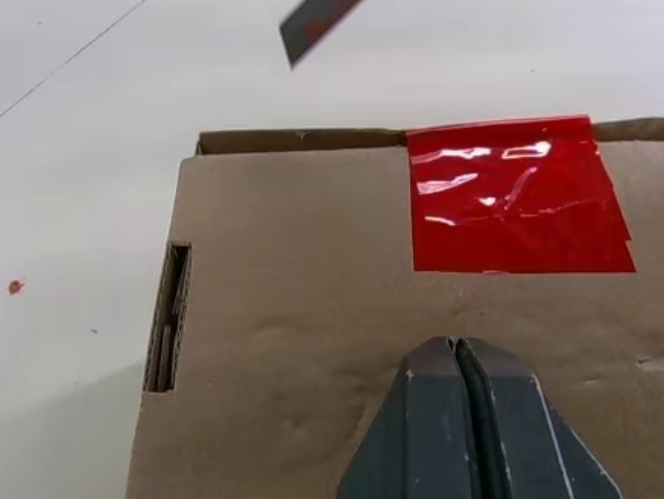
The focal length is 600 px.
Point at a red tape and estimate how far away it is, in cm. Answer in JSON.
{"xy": [511, 197], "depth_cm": 12.7}
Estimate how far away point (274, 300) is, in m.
0.113
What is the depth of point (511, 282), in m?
0.115
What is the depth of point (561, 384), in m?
0.104
